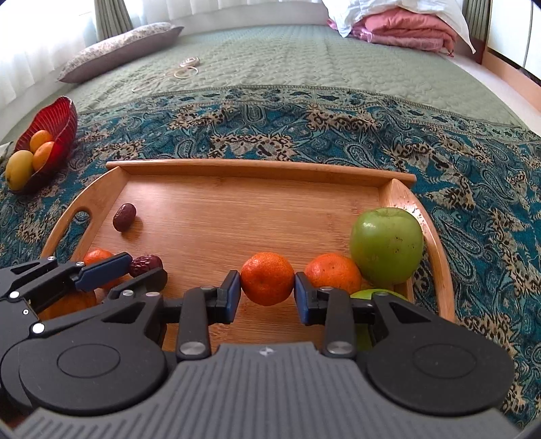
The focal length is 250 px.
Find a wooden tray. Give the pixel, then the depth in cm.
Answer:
(402, 184), 22.3 cm

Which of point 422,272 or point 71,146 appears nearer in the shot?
point 422,272

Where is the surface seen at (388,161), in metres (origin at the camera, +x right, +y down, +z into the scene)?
(0.150, -0.068, 0.284)

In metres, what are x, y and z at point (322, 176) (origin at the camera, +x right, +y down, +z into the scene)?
(0.055, -0.040, 0.250)

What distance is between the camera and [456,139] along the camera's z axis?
31.4 cm

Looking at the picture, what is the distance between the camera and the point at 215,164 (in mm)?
259

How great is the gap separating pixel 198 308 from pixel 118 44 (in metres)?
1.321

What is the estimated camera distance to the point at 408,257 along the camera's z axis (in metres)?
0.145

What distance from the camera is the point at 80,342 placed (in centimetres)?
4.8

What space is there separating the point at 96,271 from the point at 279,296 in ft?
0.428

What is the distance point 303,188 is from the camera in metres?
0.251

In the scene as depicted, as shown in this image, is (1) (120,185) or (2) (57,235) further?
(1) (120,185)

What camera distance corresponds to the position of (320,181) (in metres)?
0.254

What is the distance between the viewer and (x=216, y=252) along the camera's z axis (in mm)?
210

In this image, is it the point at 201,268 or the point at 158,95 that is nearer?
the point at 201,268

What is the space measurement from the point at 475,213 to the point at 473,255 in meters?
0.058

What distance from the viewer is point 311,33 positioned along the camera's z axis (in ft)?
2.977

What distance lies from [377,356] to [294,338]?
0.120 metres
